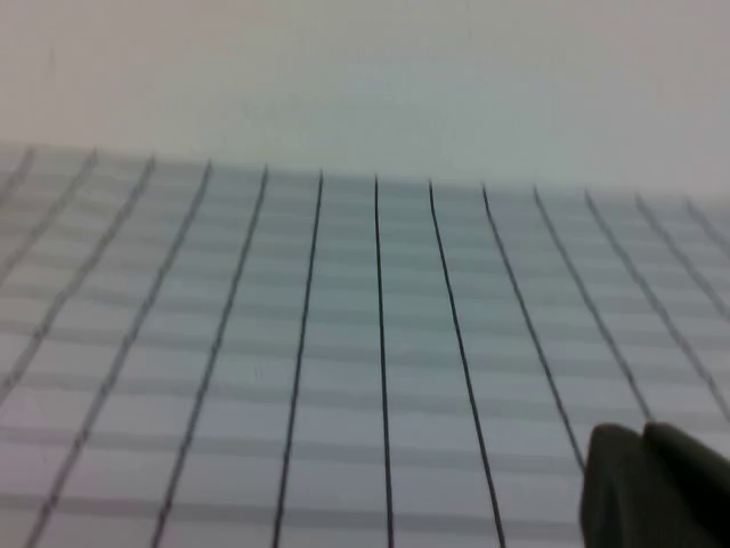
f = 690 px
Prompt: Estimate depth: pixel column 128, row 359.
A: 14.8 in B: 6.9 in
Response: A

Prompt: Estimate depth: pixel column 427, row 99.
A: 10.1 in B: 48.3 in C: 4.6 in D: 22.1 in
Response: D

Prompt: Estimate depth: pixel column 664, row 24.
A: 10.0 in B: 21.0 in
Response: B

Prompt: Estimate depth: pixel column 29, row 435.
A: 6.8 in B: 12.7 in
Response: B

